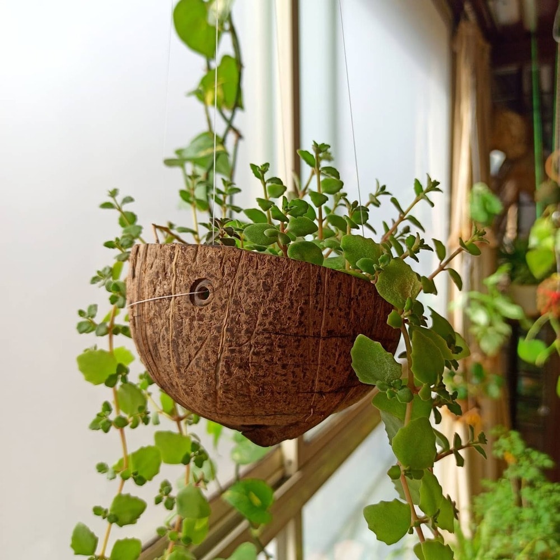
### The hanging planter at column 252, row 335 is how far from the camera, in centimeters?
30.1 cm.

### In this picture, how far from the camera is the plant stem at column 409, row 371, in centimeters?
32.6 cm.

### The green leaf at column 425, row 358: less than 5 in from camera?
No.

